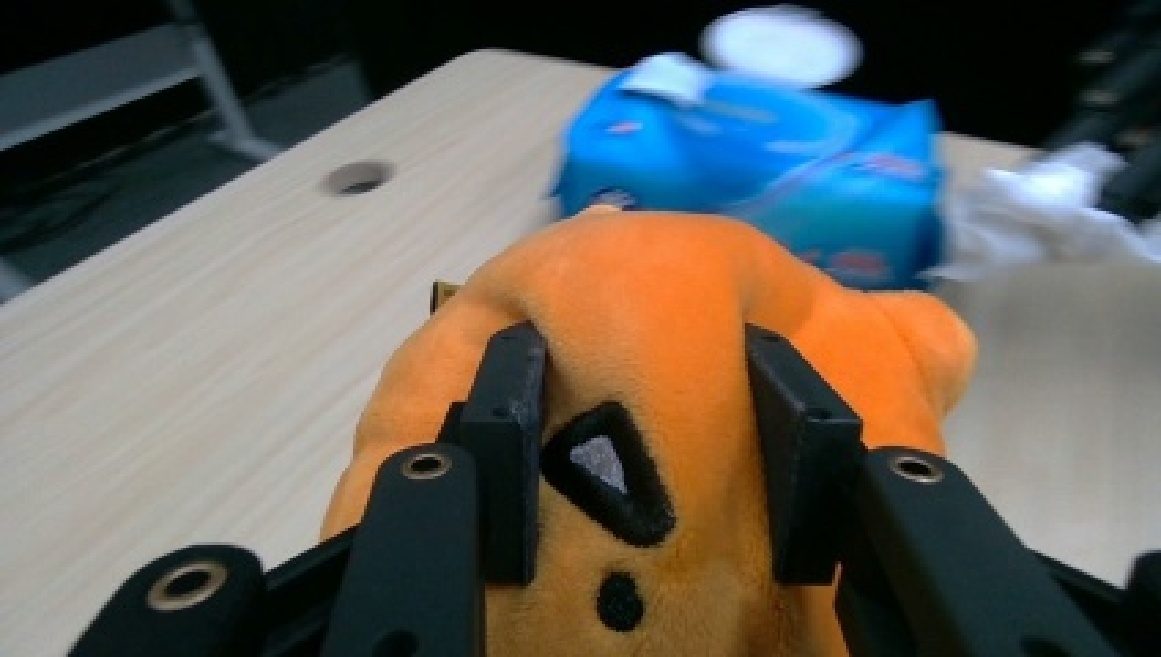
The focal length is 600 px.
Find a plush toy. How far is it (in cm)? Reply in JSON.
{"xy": [639, 288], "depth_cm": 9.4}
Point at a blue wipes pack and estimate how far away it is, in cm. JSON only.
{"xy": [694, 138], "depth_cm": 30.5}
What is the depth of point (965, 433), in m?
0.25
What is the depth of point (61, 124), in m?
1.65
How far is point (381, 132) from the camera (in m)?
0.48
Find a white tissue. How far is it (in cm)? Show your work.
Position in the image: (1022, 217)
Edges: (1035, 159), (1044, 260)
Size in the image = √((1044 - 1035)² + (260 - 159)²) = 101 px
Actual size ≈ 3.1 cm
Distance = focal length · actual size / size in the image = 600 · 3.1 / 101 = 18.4 cm
